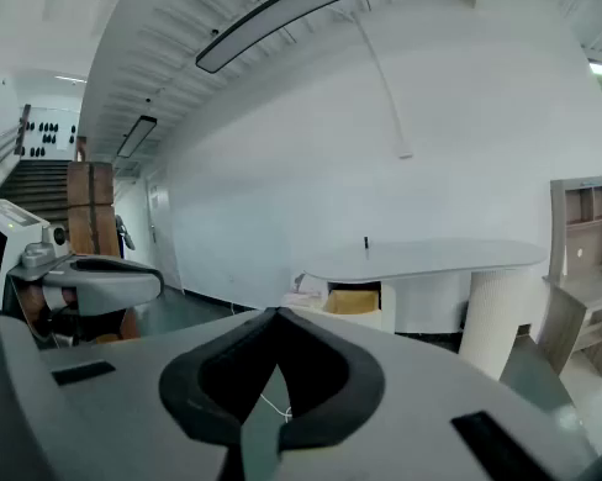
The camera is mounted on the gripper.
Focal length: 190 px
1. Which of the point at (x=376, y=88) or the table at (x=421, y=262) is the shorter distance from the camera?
The table at (x=421, y=262).
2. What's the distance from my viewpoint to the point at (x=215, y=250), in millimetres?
2007mm.
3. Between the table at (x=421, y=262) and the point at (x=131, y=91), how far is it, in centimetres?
287.1cm.
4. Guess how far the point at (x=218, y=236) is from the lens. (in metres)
1.937m.
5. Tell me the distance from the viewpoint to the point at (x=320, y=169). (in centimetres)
130.6cm.
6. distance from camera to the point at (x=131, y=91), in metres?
1.112m.
